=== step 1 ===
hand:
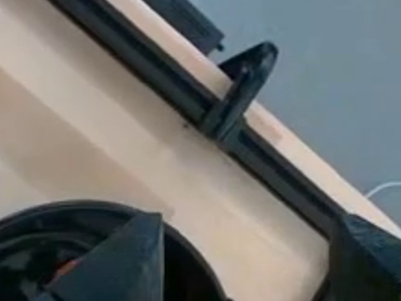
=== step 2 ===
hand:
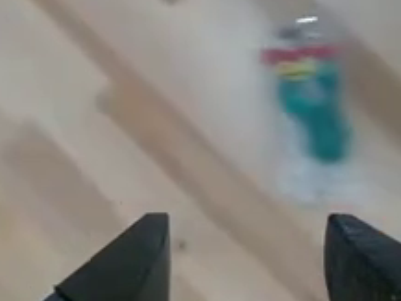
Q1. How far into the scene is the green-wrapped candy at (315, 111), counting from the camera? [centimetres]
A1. 23.9 cm

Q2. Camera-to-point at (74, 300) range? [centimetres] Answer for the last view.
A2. 7.2 cm

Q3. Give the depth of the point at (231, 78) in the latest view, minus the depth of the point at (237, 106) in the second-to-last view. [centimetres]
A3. -12.7 cm

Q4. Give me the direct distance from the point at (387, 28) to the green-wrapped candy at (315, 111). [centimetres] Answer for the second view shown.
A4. 4.2 cm

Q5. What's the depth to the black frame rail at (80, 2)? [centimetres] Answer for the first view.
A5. 37.3 cm

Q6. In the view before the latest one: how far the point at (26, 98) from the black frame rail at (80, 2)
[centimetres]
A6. 6.8 cm

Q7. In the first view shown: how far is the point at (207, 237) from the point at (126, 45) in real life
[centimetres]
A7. 13.6 cm

